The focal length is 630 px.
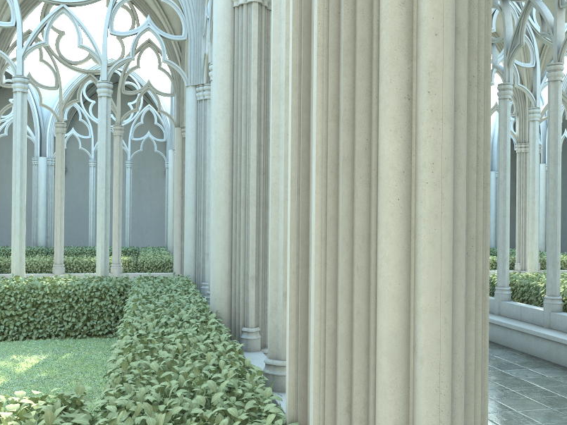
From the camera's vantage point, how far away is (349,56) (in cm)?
222

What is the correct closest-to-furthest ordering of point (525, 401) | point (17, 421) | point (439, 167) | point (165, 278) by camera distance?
1. point (439, 167)
2. point (17, 421)
3. point (525, 401)
4. point (165, 278)

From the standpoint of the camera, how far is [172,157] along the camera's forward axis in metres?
19.5

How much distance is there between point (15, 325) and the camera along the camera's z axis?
908cm

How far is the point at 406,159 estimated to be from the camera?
2.12 metres

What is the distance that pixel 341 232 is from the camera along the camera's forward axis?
2206 millimetres

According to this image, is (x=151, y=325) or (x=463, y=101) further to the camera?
(x=151, y=325)

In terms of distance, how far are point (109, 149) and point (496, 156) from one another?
19.2m

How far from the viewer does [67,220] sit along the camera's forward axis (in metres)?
26.6

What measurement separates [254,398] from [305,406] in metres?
0.47

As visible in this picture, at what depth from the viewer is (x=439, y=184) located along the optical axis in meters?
2.05

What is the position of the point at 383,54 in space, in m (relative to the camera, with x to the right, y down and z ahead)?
(0.35, -0.54, 2.15)

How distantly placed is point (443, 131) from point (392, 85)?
0.78 feet

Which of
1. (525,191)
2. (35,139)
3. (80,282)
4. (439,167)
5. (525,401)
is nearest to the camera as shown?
(439,167)

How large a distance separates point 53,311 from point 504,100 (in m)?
7.63

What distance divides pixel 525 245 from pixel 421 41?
1608 cm

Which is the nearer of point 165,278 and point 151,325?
point 151,325

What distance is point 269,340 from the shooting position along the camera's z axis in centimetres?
444

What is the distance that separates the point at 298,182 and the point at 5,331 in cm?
765

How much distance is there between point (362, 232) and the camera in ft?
7.19

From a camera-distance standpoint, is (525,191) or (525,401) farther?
(525,191)

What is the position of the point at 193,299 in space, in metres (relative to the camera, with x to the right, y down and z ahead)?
(-0.97, 0.94, 6.75)

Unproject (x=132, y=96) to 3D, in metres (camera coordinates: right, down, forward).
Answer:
(-6.49, -5.02, 27.24)
